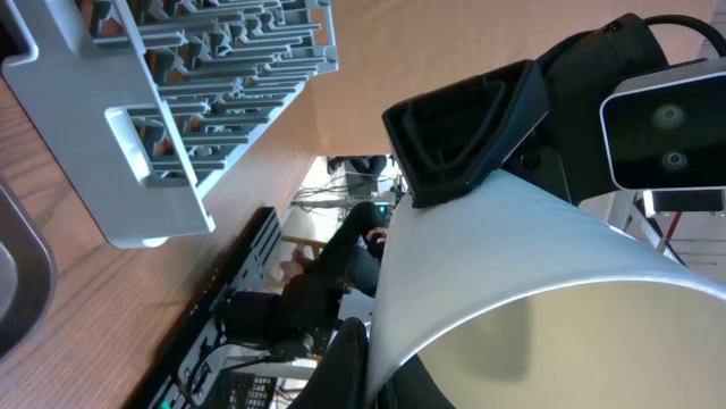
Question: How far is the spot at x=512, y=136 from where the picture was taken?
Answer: That's 11.1 centimetres.

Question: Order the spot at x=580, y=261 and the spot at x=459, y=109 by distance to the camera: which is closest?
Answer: The spot at x=580, y=261, I think.

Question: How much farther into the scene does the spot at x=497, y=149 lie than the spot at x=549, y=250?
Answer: Around 4.5 centimetres deeper.

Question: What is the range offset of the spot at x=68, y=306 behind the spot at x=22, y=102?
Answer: I'd say 3.7 centimetres.

